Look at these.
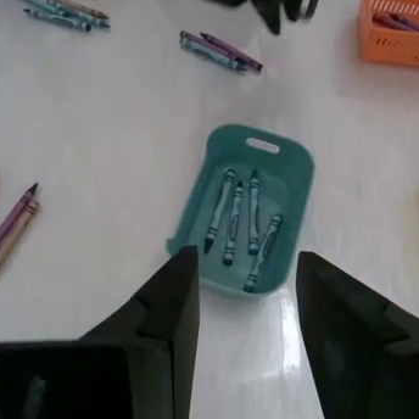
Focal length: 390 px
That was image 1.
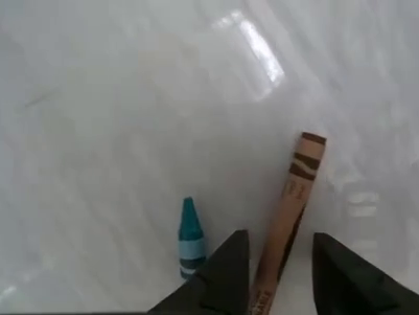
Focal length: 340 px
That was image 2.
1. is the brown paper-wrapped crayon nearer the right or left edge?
Right
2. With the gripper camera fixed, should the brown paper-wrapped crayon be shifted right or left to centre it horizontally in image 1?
Right
